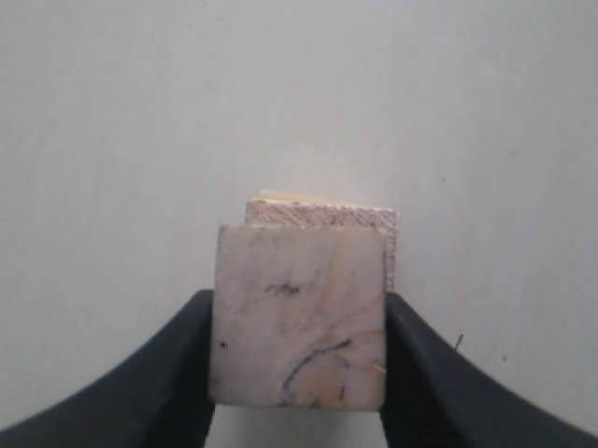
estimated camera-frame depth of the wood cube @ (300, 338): 3.9 in
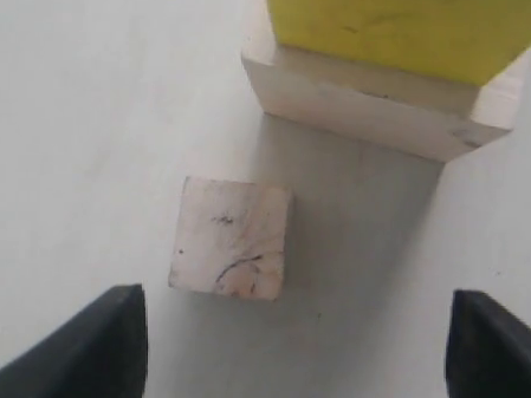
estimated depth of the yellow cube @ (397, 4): 4.7 in
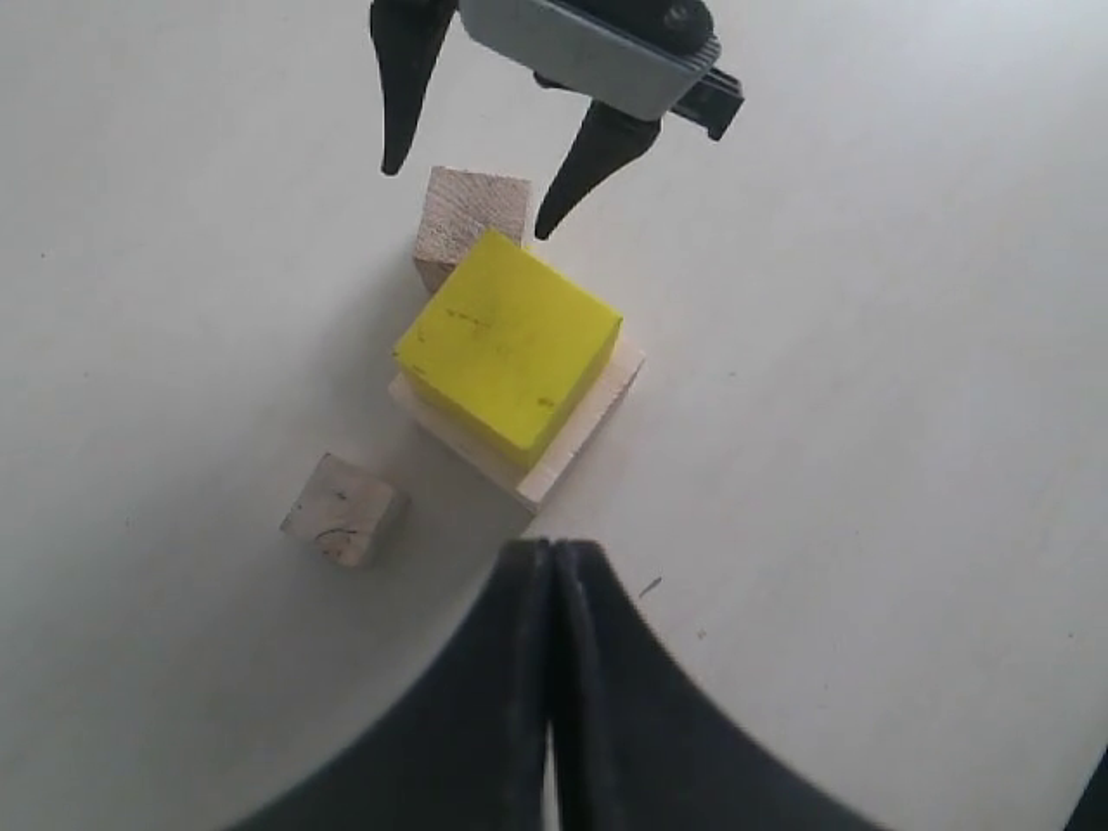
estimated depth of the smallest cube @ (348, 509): 15.1 in
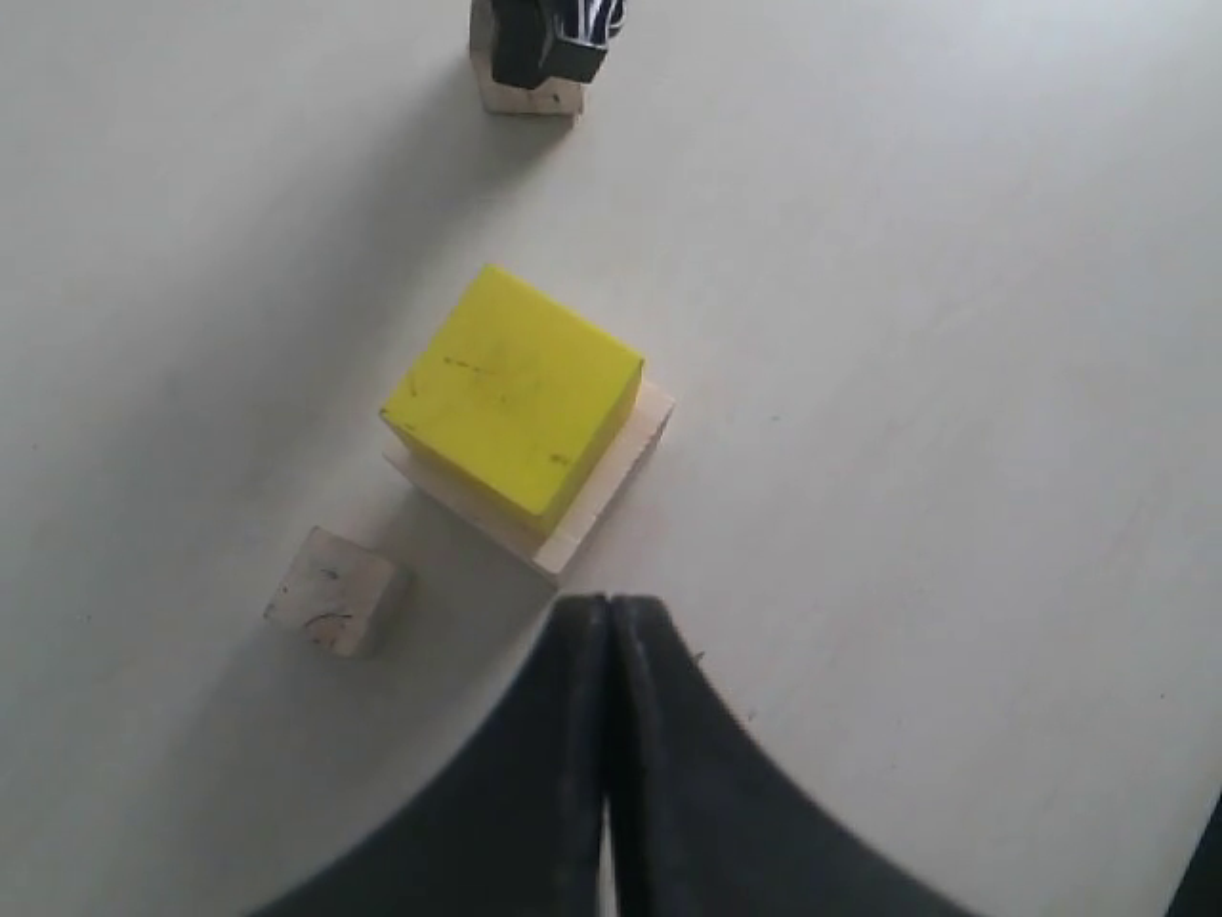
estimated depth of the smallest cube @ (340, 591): 14.5 in
